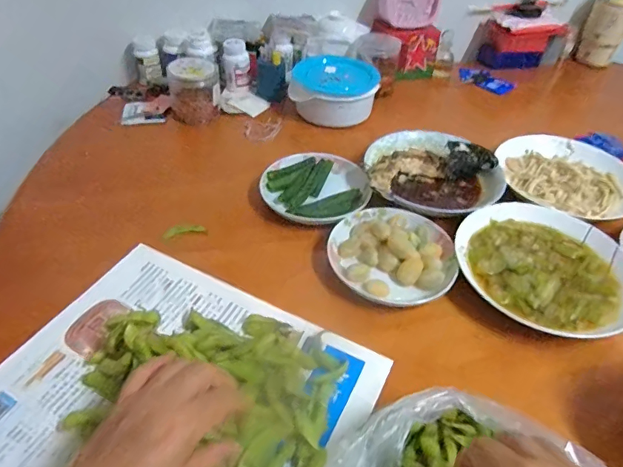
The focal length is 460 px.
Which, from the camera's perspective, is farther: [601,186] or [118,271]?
[601,186]

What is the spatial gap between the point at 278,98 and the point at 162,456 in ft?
2.341

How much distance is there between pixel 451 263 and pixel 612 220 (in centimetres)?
25.4

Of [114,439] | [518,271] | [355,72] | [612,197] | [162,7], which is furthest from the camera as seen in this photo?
[162,7]

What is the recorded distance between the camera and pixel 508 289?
1.697 feet

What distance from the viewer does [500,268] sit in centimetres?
54.3

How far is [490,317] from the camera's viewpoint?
1.660 ft

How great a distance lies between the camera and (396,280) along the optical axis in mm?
534

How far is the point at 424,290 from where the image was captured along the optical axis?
524 mm

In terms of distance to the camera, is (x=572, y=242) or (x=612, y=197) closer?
(x=572, y=242)

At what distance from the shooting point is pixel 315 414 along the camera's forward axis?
409 millimetres

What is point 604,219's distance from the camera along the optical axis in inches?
24.37

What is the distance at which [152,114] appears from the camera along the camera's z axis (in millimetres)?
817

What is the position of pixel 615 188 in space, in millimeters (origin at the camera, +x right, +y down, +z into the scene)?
(450, -67, 669)

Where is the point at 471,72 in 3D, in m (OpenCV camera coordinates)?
(0.366, -0.370, 1.022)

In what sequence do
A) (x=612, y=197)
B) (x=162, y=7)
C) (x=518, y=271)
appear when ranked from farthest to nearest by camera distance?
(x=162, y=7) > (x=612, y=197) > (x=518, y=271)

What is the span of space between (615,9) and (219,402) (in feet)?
3.831

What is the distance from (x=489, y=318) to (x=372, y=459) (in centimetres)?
22.3

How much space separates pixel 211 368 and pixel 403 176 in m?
0.416

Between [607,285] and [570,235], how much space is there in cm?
8.4

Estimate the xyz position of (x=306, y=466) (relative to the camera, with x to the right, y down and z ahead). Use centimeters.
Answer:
(-0.4, 19.4, 39.0)

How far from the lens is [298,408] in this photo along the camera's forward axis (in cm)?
40.8

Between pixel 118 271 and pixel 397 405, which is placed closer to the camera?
pixel 397 405
